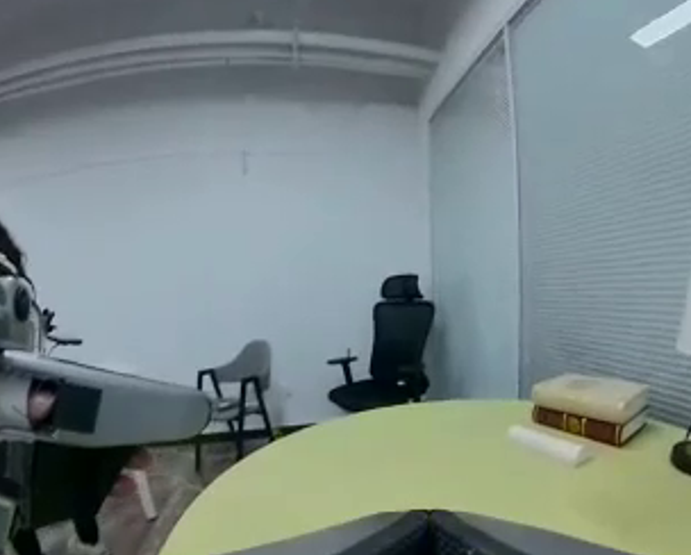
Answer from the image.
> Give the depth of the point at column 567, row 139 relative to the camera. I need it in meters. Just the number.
1.061
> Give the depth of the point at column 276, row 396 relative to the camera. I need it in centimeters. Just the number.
244.8
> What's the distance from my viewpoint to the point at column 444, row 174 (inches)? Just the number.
87.4
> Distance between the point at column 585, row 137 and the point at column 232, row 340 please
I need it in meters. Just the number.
2.383
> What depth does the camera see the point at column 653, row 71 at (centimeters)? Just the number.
67.1
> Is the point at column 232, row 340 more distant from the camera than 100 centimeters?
Yes
